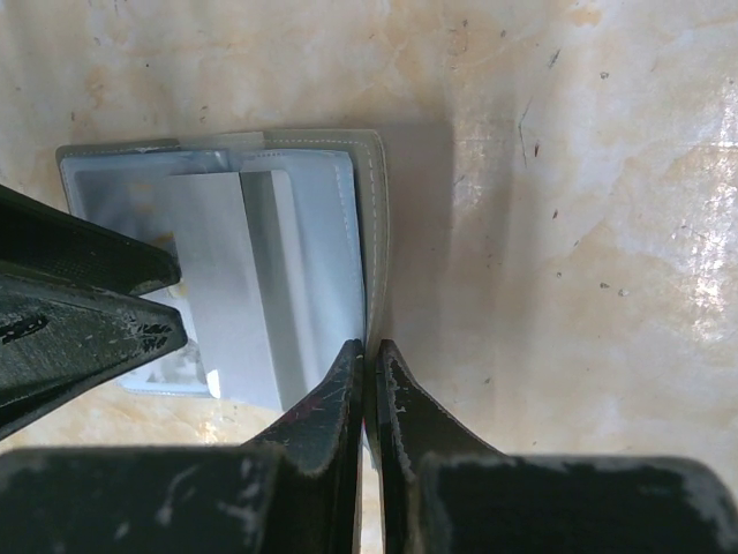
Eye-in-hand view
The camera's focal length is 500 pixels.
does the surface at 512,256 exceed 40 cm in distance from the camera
No

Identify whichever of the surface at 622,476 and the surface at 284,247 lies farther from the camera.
The surface at 284,247

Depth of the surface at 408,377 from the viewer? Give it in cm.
~11.1 cm

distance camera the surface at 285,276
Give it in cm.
~16.2 cm

